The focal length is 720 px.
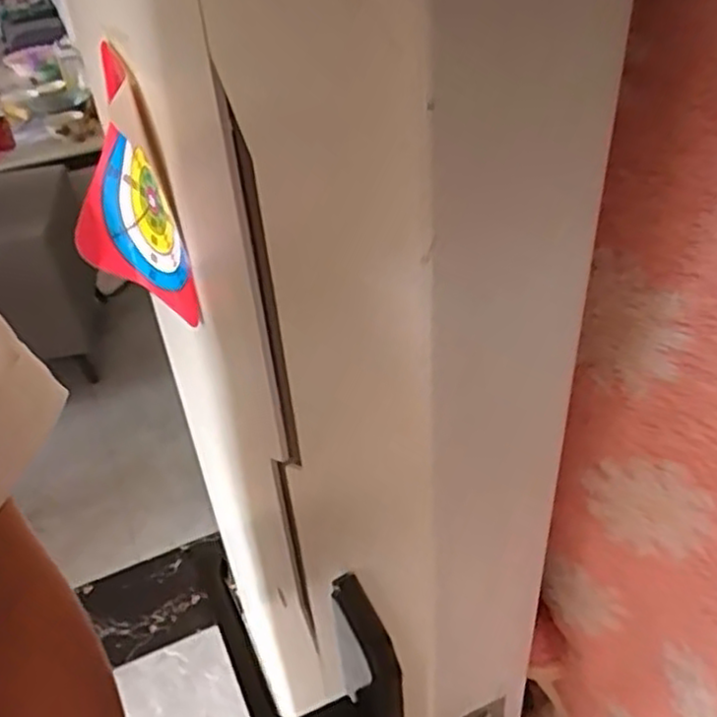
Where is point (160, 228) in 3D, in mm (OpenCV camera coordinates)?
(-145, -95, 527)

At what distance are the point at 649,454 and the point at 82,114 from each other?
2202 millimetres

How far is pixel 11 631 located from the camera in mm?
331

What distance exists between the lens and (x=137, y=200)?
54.4cm

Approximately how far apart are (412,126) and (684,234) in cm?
10.6

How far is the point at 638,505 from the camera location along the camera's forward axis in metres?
0.261

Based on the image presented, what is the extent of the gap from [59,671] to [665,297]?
0.307 metres

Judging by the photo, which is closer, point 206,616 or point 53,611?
point 53,611

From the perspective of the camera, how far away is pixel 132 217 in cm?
55.3

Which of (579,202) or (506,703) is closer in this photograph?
(579,202)

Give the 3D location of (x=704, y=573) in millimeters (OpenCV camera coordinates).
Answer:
(122, 76, 256)

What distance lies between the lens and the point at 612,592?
295 mm

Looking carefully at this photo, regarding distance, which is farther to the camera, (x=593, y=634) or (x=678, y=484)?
(x=593, y=634)

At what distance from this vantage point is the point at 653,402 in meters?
0.233

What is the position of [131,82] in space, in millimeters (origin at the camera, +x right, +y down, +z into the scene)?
(-140, -170, 444)

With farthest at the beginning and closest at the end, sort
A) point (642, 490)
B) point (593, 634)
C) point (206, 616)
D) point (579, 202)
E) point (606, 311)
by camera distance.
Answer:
point (206, 616) → point (593, 634) → point (642, 490) → point (606, 311) → point (579, 202)

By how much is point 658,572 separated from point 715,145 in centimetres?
16.2

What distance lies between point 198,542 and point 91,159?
1.164 m

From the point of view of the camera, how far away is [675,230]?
0.204m

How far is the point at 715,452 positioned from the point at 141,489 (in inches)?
59.37

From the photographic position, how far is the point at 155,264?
0.544 meters

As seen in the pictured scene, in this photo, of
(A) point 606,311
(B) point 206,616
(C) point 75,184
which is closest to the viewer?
(A) point 606,311

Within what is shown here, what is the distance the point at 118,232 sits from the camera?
55.8cm
